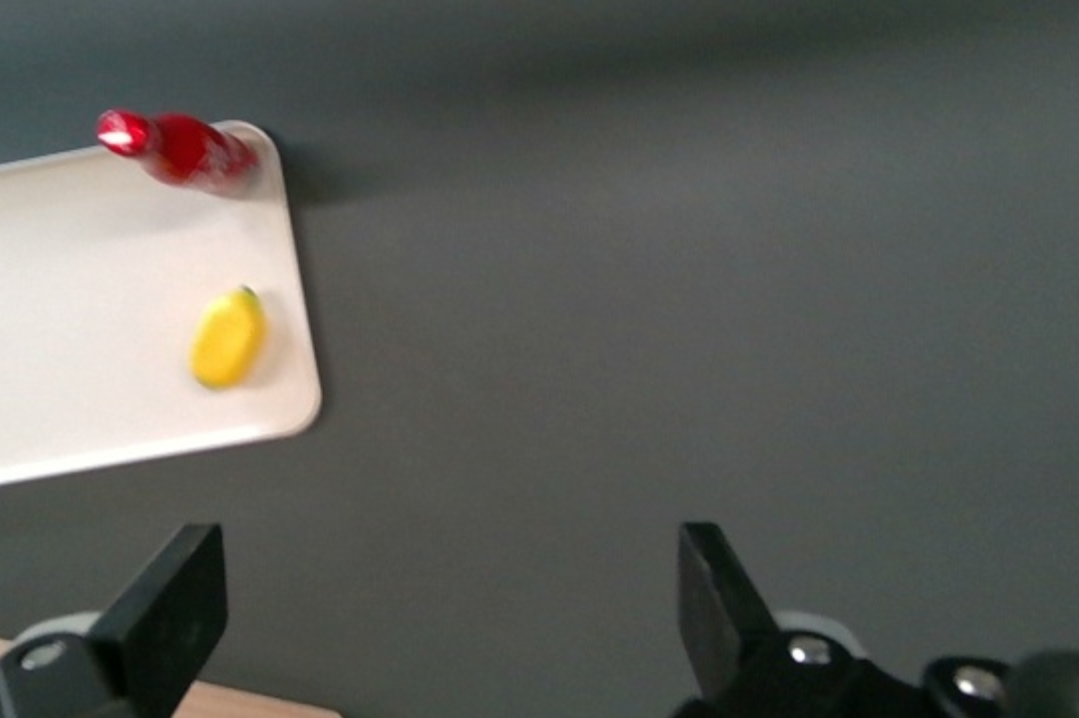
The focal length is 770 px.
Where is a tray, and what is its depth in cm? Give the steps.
Pixel: (35, 293)
Edge pixels: (54, 156), (110, 465)
Size in pixels = √((110 − 54)² + (465 − 156)²) = 314 px
Real size ≈ 27.1 cm
Distance from the camera = focal length × real size ÷ size in pixels = 770 × 27.1 ÷ 314 = 66.5 cm
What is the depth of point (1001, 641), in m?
0.654
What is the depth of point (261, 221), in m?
0.658
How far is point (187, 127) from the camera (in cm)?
52.6
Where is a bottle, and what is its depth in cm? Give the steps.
Pixel: (187, 153)
Edge pixels: (160, 178), (189, 117)
Size in pixels = √((189 − 160)² + (178 − 117)²) = 68 px
Real size ≈ 4.7 cm
Distance from the camera = focal length × real size ÷ size in pixels = 770 × 4.7 ÷ 68 = 53.2 cm
